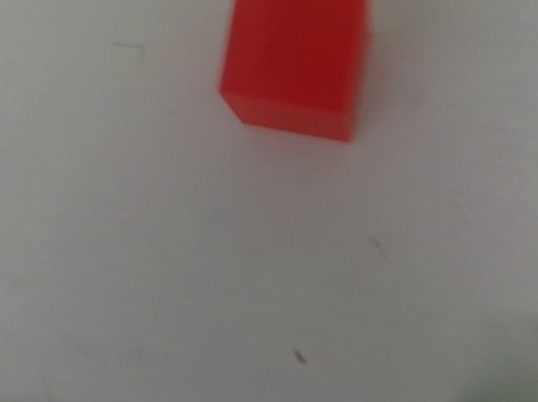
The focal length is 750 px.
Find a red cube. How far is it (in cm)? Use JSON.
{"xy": [291, 79], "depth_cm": 26.7}
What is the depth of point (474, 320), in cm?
31.9
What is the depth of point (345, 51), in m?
0.262
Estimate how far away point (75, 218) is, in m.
0.337
